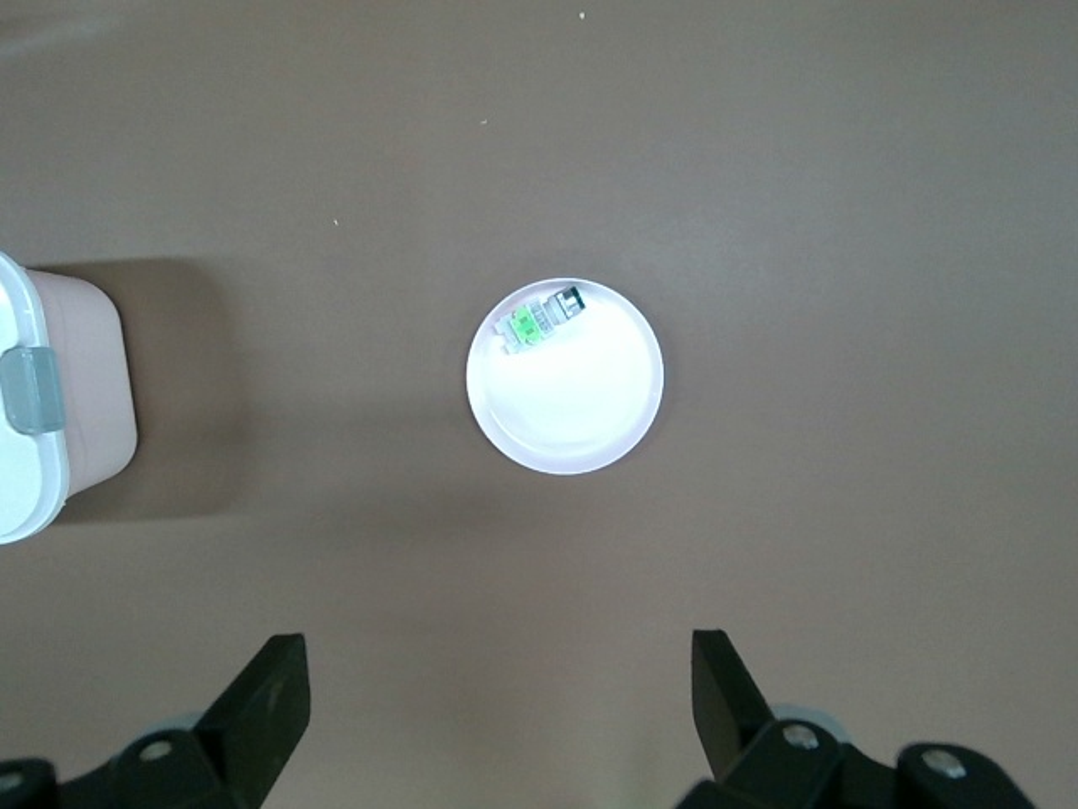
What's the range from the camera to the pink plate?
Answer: 63.1 cm
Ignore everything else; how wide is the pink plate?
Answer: 18.6 cm
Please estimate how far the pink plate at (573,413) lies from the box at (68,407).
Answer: 43.1 cm
